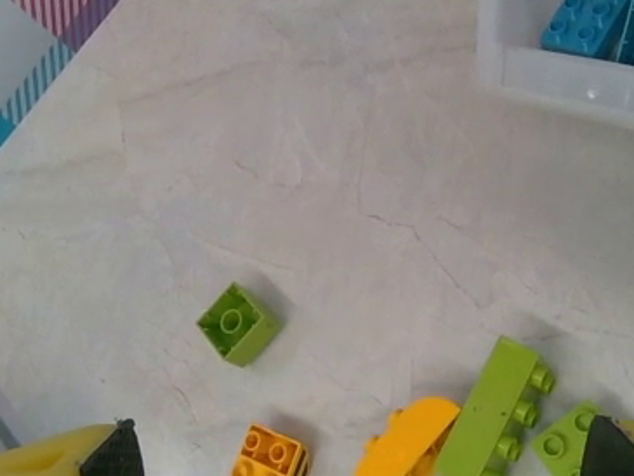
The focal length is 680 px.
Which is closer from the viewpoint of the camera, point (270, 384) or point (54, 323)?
point (270, 384)

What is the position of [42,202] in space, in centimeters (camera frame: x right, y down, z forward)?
(-20.6, -2.7, 52.3)

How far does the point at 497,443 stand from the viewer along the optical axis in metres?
0.279

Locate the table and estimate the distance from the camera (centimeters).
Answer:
(323, 129), 42.4 centimeters

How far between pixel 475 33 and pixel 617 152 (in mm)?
119

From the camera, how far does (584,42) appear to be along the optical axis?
33.5 cm

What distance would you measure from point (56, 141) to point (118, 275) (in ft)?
0.506

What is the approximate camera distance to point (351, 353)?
0.357 metres

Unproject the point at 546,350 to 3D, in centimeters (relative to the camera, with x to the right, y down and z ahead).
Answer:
(10.6, 5.2, 31.3)

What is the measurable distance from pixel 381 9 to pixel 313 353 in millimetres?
229

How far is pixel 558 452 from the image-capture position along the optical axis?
275mm

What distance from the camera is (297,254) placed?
0.397 metres

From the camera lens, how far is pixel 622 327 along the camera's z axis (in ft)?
0.988

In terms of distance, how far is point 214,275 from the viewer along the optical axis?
1.376 ft

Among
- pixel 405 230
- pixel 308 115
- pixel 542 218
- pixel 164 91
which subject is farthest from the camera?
pixel 164 91

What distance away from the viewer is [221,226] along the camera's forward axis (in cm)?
43.2

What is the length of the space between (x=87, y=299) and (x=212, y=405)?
0.132m

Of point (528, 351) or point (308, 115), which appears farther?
point (308, 115)
